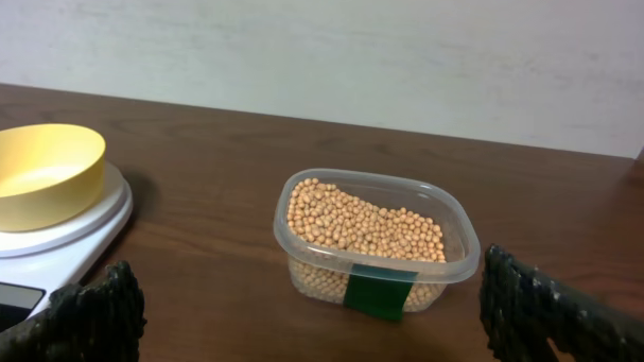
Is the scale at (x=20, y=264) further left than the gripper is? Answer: Yes.
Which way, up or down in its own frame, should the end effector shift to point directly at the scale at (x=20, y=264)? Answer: Down.
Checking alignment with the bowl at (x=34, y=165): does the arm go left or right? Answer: Left.
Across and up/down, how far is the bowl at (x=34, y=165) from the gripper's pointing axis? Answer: 263 millimetres left, 64 millimetres down.
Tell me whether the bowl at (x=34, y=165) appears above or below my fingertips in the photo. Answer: Above.
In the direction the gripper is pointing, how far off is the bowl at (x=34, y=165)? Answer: Approximately 231 millimetres.
